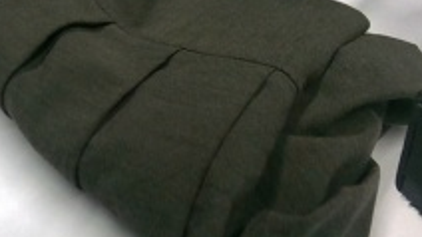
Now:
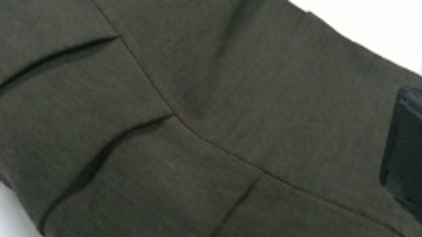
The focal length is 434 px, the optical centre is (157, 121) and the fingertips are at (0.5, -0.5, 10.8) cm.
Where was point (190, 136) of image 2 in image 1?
[125, 35]
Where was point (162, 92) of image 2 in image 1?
[104, 7]
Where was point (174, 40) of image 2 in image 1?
out of view
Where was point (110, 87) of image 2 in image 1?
[61, 1]
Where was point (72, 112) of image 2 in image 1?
[29, 17]
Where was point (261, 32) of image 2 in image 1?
out of view
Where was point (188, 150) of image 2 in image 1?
[122, 42]
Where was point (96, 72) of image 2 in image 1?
out of view
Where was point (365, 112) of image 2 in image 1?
[278, 21]
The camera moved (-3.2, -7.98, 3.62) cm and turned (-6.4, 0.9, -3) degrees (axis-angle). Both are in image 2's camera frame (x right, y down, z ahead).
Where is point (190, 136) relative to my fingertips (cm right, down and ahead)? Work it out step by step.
In image 1: (125, 35)
Lens distortion: small
With the camera's turn undone = (125, 35) rotated by (6.4, -0.9, 3) degrees = (123, -19)
Shift in y = -19 - 136 = -155 px
Pixels from centre = -19 - 121 = -140 px
Depth = (focal length · move down - pixels from centre · move ahead) / shift = (434 · (-7.98) - (-140) · 3.62) / (-155) = (-3463.32 - (-506.8)) / (-155) = -2956.52 / (-155) = 19.1 cm
Right of the camera = (x - centre x) · depth / focal length = (190 - 157) · 19.1 / 434 = 1.5 cm
Down from the camera = (y - centre y) · depth / focal length = (136 - 121) · 19.1 / 434 = 0.7 cm
Offset = (right, down, depth) - fingertips = (1.5, 0.7, 19.1) - (0.5, -0.5, 10.8) = (1.0, 1.2, 8.3) cm
Between the fingers? no
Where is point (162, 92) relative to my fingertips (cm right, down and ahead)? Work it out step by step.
In image 1: (104, 7)
Lens distortion: small
With the camera's turn undone = (104, 7) rotated by (6.4, -0.9, 3) degrees = (103, -50)
Shift in y = -50 - 92 = -142 px
Pixels from centre = -50 - 121 = -171 px
Depth = (focal length · move down - pixels from centre · move ahead) / shift = (434 · (-7.98) - (-171) · 3.62) / (-142) = (-3463.32 - (-619.02)) / (-142) = -2844.3 / (-142) = 20.0 cm
Right of the camera = (x - centre x) · depth / focal length = (162 - 157) · 20.0 / 434 = 0.2 cm
Down from the camera = (y - centre y) · depth / focal length = (92 - 121) · 20.0 / 434 = -1.3 cm
Offset = (right, down, depth) - fingertips = (0.2, -1.3, 20.0) - (0.5, -0.5, 10.8) = (-0.3, -0.8, 9.2) cm
Between the fingers? no
